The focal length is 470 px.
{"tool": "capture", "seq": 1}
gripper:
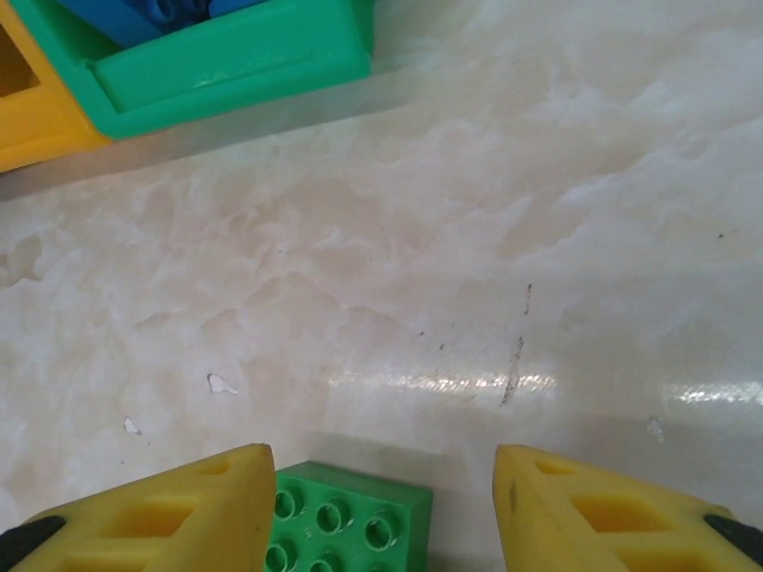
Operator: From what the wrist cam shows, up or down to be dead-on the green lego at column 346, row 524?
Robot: I'd say down.
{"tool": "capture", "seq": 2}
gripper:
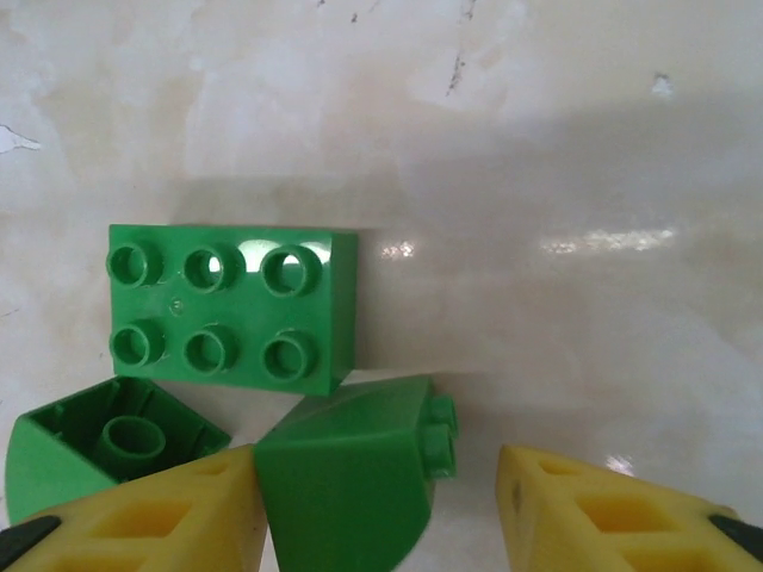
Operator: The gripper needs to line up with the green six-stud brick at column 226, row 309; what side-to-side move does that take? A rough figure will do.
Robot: About 3 centimeters left.
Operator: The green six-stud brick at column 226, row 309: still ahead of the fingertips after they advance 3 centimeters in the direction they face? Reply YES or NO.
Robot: NO
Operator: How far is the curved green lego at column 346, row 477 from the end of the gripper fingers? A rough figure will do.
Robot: I'd put it at 2 centimeters.
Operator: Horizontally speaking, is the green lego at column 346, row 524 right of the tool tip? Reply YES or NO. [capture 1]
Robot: NO
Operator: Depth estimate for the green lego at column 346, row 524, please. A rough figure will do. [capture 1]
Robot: 14 centimeters.
